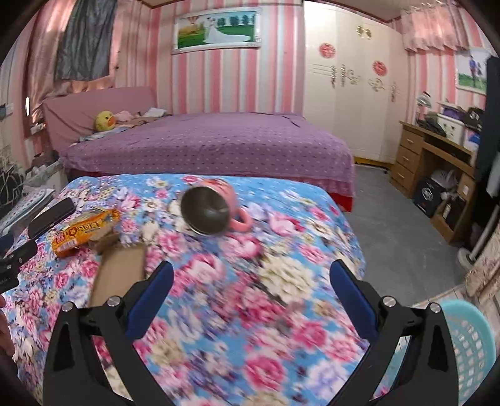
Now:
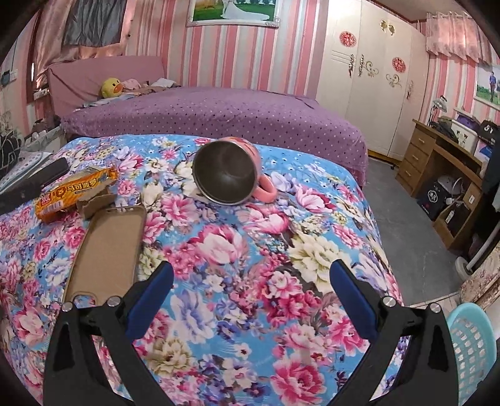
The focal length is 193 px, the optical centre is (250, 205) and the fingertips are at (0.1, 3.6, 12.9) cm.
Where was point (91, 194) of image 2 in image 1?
[100, 234]
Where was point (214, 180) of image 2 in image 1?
[198, 217]
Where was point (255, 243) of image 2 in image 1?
[232, 266]
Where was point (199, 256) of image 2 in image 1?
[189, 279]
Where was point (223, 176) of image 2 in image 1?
[205, 213]
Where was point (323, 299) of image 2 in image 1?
[287, 308]
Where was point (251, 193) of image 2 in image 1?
[227, 225]
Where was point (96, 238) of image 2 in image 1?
[108, 269]
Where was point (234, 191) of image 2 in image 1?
[214, 225]
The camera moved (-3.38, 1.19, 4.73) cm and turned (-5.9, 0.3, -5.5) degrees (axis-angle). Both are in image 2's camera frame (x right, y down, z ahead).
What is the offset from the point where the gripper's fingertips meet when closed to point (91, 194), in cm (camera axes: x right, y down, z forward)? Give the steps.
Match in image 1: (100, 234)
Lens distortion: too large to triangulate
Estimated depth: about 16.4 cm
Right of the camera: about -18.1 cm
Down from the camera: about -1.2 cm
Offset = (right, down, depth) - fingertips = (-18.1, -1.2, 16.4) - (0.1, 3.6, 12.9) = (-18.2, -4.8, 3.5) cm
Between the fingers? no
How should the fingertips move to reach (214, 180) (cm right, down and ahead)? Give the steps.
Match in image 1: (198, 217)
Lens distortion: small
Corrected for the turn = (198, 217) rotated by (5.9, -0.3, 5.5) degrees = (197, 192)
Disparity in x = 197 - 214 = -17 px
Pixels from centre = 197 - 250 = -53 px
Depth = (focal length * move right - pixels from centre * move ahead) / disparity = (193 * (-3.38) - (-53) * 4.73) / (-17) = (-652.34 - (-250.69)) / (-17) = -401.65 / (-17) = 23.6 cm
Right of the camera = (x - centre x) * depth / focal length = (214 - 250) * 23.6 / 193 = -4.4 cm
Down from the camera = (y - centre y) * depth / focal length = (180 - 205) * 23.6 / 193 = -3.1 cm
Offset = (right, down, depth) - fingertips = (-4.4, -3.1, 23.6) - (0.1, 3.6, 12.9) = (-4.5, -6.7, 10.7) cm
Between the fingers? no
